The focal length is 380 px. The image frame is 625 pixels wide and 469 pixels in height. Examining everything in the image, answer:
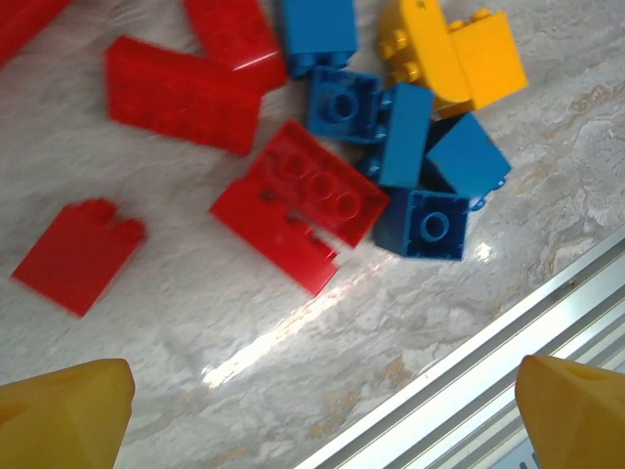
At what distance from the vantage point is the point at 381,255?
0.220 m

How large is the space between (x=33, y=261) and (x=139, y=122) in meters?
0.072

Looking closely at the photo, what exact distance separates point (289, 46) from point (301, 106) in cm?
3.6

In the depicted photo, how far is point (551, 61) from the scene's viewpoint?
227mm

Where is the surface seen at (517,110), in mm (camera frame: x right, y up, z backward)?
(119, 74, -227)

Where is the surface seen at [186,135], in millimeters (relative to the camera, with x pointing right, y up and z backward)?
(-59, 45, -172)

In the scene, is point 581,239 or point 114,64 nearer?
point 114,64

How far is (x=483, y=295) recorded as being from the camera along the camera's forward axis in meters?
0.238

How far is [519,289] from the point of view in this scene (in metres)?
0.243

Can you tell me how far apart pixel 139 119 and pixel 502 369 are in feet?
0.843

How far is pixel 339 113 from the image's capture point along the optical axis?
0.187 metres

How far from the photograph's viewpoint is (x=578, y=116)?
23.6 cm

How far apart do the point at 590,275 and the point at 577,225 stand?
3.8 cm

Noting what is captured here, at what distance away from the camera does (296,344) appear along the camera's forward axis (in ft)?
0.708

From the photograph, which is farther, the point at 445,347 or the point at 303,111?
the point at 445,347

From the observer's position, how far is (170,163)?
0.623 feet

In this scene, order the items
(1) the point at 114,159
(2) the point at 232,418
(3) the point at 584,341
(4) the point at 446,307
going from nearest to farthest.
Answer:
(1) the point at 114,159, (2) the point at 232,418, (4) the point at 446,307, (3) the point at 584,341
